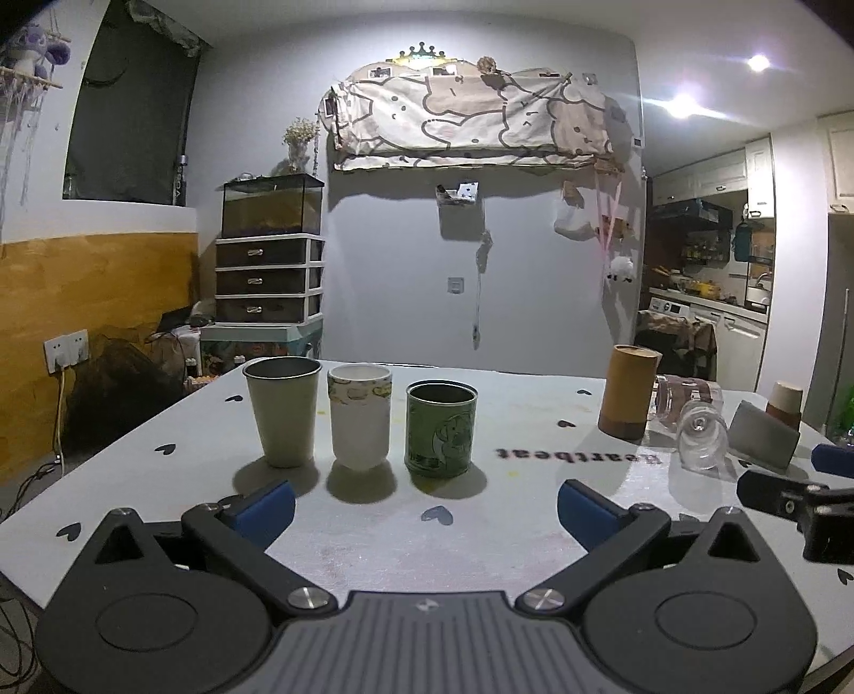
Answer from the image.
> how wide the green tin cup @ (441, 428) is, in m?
0.068 m
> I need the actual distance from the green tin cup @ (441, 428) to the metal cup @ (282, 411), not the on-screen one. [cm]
15.8 cm
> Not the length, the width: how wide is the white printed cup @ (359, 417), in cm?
6.0 cm
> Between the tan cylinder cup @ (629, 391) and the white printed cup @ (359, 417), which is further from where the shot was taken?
the tan cylinder cup
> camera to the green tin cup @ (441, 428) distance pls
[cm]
38.8 cm
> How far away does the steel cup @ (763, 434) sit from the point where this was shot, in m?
0.414 m
